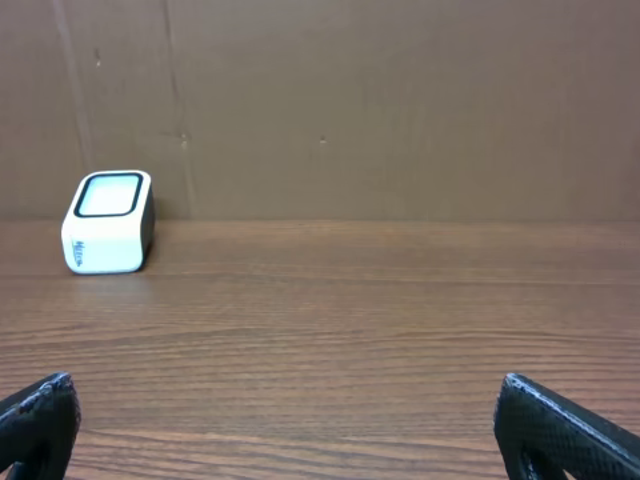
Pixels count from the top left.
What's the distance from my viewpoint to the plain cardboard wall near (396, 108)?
Around 578 mm.
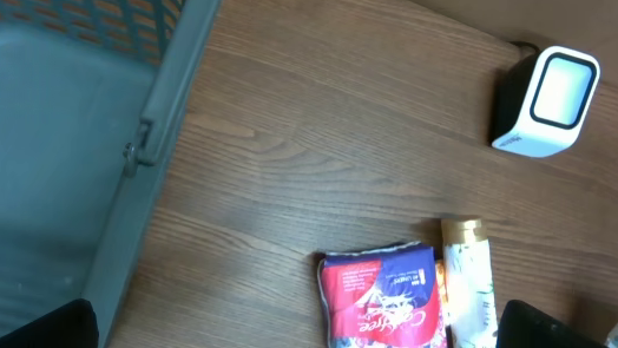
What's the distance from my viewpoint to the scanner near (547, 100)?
Around 487 mm.
